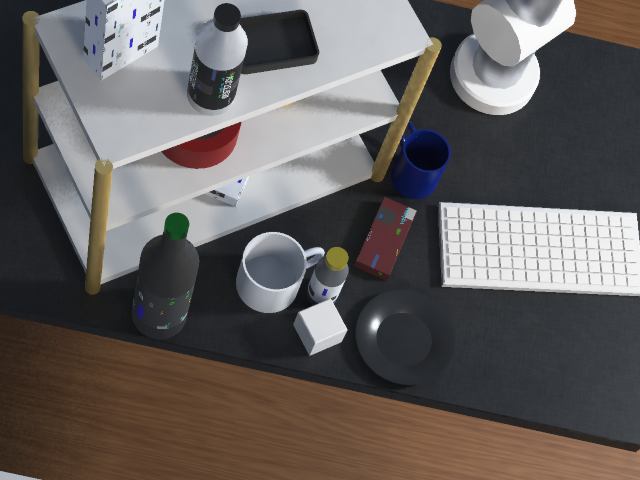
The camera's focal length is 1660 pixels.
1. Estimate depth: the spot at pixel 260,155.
2.20 metres.
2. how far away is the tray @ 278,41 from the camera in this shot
Approximately 2.06 metres.
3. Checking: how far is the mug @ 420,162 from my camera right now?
Estimated at 2.45 metres.
